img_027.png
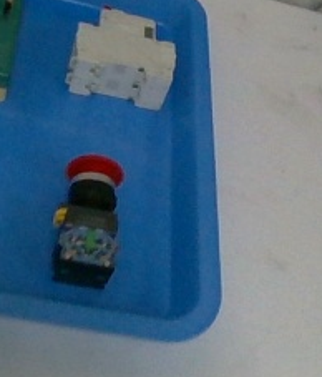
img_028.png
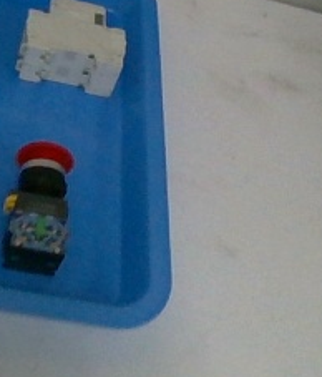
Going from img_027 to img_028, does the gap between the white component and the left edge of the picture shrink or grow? shrink
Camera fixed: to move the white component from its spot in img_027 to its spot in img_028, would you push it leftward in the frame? yes
